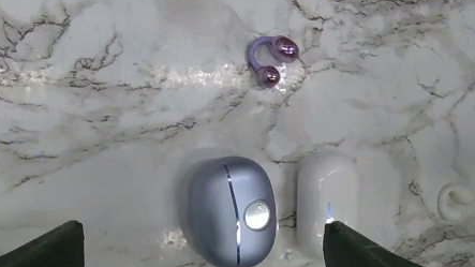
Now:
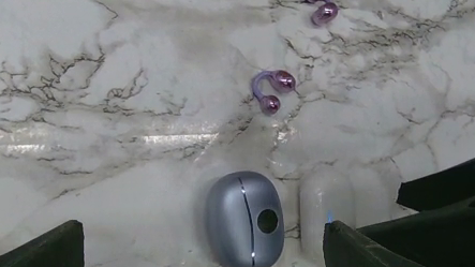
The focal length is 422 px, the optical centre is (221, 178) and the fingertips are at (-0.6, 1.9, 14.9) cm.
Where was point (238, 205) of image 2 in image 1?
[224, 196]
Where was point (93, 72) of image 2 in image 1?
[57, 38]
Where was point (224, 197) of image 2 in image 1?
[209, 187]
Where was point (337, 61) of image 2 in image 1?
[351, 23]
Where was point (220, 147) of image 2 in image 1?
[207, 126]
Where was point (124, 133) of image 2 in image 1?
[95, 111]
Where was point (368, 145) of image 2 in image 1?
[380, 123]
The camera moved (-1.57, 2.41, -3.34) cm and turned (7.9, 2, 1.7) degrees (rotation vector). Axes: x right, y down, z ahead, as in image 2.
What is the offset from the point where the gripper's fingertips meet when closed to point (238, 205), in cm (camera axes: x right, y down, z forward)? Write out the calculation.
In image 1: (224, 196)
Lens distortion: small
With the camera's turn undone = (224, 196) rotated by (-7.9, -2, -1.7) degrees = (211, 255)
Disparity in y = 255 - 205 = 50 px
Pixels from centre = 255 - 178 = 77 px
Depth = (focal length × move down - pixels from centre × move ahead) / disparity = (422 × 2.41 - 77 × (-3.34)) / 50 = (1017.02 - (-257.18)) / 50 = 1274.2 / 50 = 25.5 cm
Right of the camera = (x - centre x) × depth / focal length = (238 - 221) × 25.5 / 422 = 1.0 cm
Down from the camera = (y - centre y) × depth / focal length = (205 - 178) × 25.5 / 422 = 1.6 cm
From the fingertips = (right, down, depth) - fingertips = (1.0, 1.6, 25.5) - (-0.6, 1.9, 14.9) = (1.6, -0.3, 10.6) cm
Between the fingers? no
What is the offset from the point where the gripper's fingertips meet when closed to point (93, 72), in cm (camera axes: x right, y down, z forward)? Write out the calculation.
In image 1: (57, 38)
Lens distortion: small
With the camera's turn undone = (57, 38) rotated by (-7.9, -2, -1.7) degrees = (43, 104)
Disparity in x = 43 - 93 = -50 px
Pixels from centre = 43 - 221 = -178 px
Depth = (focal length × move right - pixels from centre × move ahead) / disparity = (422 × (-1.57) - (-178) × (-3.34)) / (-50) = (-662.54 - 594.52) / (-50) = -1257.06 / (-50) = 25.1 cm
Right of the camera = (x - centre x) × depth / focal length = (93 - 221) × 25.1 / 422 = -7.6 cm
Down from the camera = (y - centre y) × depth / focal length = (72 - 178) × 25.1 / 422 = -6.3 cm
From the fingertips = (right, down, depth) - fingertips = (-7.6, -6.3, 25.1) - (-0.6, 1.9, 14.9) = (-7.0, -8.2, 10.2) cm
Between the fingers? no
